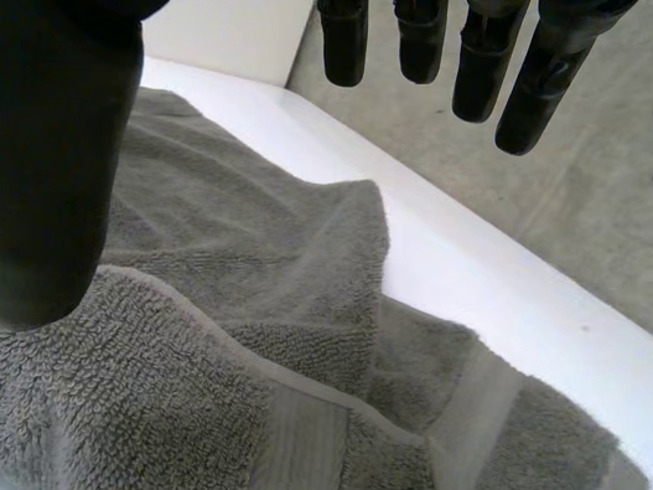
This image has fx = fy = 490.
### So how far away from us is the point at [571, 316] in this picture (millimetres)?
Around 522 mm

### What's the depth of the bench at [514, 300] in this frame (millimetres)?
Around 503 mm

### Is the gap between the camera and the point at [405, 252] smaller than 980 mm? Answer yes or no.
Yes

### What's the camera's distance to the point at [606, 340] (millimetres)?
Around 506 mm

### distance camera the point at [545, 246]
(Unit: millimetres)
Around 654 mm

### Estimate, in the real 3D scene, the distance from the point at [564, 280] to the bench at [514, 300]. (Unit: millimetres)
Around 153 mm

